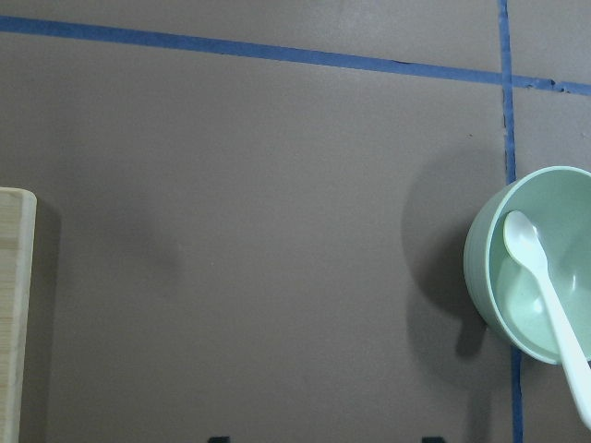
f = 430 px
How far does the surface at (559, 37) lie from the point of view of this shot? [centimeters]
Around 37.1 cm
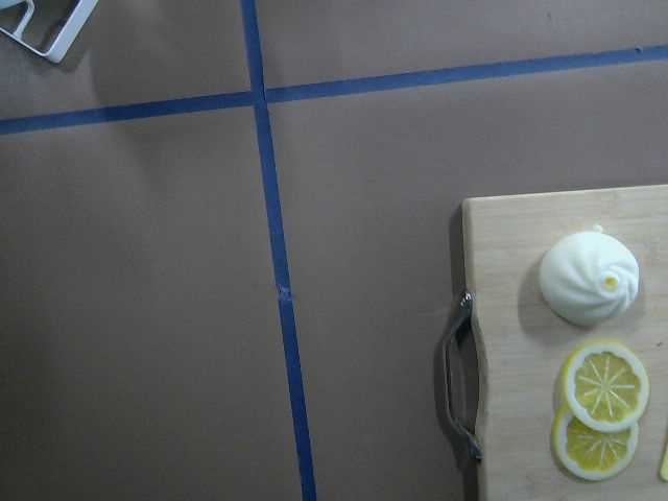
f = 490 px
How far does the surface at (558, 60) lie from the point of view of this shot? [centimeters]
Around 33.6 cm
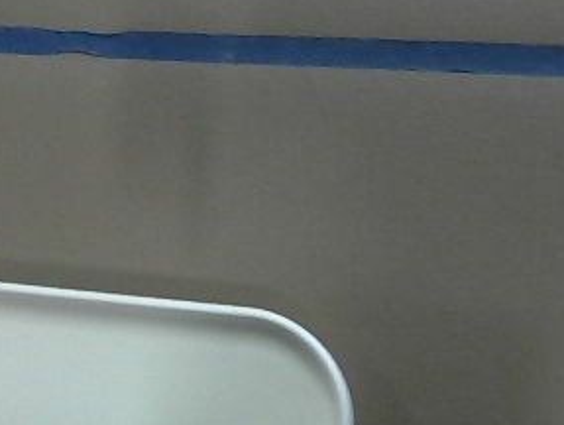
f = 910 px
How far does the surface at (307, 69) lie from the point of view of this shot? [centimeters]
Around 30.6 cm
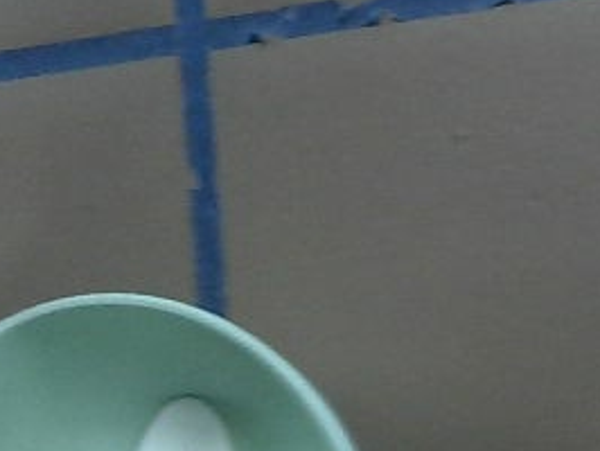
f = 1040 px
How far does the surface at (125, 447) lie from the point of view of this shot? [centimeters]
Around 30.9 cm
